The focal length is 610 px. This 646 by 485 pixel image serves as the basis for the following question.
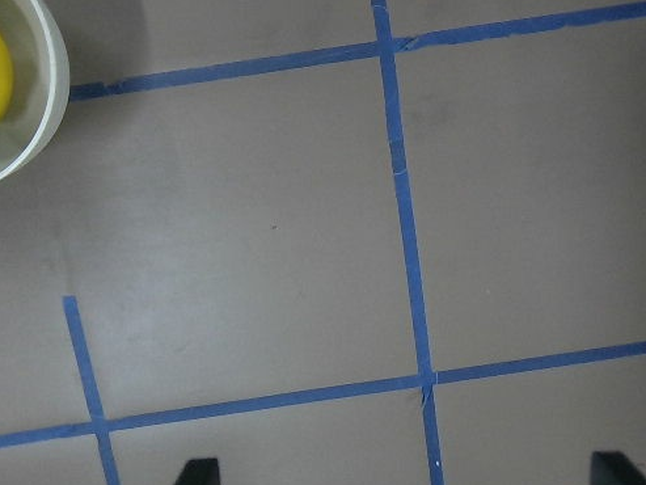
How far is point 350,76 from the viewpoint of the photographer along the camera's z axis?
413 mm

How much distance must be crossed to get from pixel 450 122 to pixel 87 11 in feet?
0.829

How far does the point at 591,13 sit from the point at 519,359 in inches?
9.72

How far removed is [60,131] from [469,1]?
0.950 ft

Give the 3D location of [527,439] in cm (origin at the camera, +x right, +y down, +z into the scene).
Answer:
(15.6, 15.0, 45.5)

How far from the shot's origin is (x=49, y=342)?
1.484ft

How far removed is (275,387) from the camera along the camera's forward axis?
1.487 feet

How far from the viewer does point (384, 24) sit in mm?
406

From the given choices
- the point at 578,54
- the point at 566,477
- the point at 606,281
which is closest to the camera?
the point at 578,54

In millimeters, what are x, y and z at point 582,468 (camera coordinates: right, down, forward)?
(200, 175, 458)

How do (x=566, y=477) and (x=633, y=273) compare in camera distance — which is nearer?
(x=633, y=273)

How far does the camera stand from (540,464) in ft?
1.503

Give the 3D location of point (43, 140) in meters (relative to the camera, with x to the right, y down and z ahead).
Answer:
(-0.169, -0.061, 0.380)

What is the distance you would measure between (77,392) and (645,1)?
48.4 centimetres

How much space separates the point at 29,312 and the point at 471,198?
1.069ft

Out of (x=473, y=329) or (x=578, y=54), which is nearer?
(x=578, y=54)

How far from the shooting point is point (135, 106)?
16.61 inches

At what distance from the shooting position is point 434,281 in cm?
43.6

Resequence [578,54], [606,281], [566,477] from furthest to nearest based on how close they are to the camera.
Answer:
[566,477] > [606,281] > [578,54]

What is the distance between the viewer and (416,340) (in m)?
0.444

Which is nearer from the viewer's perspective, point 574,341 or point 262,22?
point 262,22

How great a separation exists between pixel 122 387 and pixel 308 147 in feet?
0.732

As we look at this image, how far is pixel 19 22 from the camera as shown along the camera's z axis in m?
0.414
